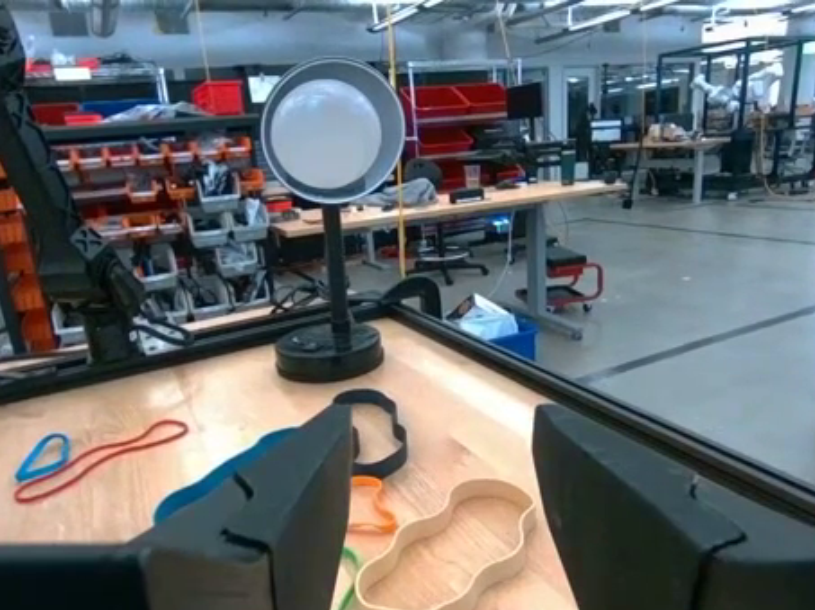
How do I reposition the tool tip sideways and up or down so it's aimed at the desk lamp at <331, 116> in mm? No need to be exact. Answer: Left 55 mm and up 48 mm.
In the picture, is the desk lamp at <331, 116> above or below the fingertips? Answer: Above.
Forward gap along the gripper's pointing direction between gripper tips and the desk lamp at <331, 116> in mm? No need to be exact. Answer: 425 mm.
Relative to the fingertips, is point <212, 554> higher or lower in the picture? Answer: Lower.
